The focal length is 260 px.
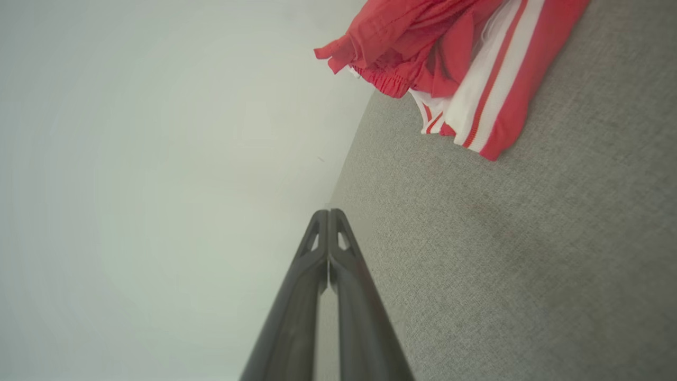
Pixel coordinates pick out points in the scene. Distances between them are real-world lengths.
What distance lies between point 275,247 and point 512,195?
2.009ft

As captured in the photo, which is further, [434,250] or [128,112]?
[128,112]

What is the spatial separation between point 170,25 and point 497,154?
530mm

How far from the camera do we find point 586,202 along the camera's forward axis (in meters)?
0.115

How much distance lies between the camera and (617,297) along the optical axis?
0.325 feet

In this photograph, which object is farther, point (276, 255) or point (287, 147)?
point (276, 255)

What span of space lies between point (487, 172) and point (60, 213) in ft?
2.516

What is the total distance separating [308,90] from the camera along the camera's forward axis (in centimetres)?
50.1

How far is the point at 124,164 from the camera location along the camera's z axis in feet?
1.706

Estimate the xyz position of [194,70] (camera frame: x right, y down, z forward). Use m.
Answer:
(-0.257, -0.250, 0.455)

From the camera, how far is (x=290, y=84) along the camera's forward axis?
491 mm

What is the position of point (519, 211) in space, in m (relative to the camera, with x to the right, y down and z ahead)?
(0.099, 0.001, 0.141)

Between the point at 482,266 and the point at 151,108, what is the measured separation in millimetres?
585

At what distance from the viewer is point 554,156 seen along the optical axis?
13.1cm

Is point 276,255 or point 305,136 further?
point 276,255

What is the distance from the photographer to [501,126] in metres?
0.145

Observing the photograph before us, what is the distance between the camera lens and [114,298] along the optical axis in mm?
684
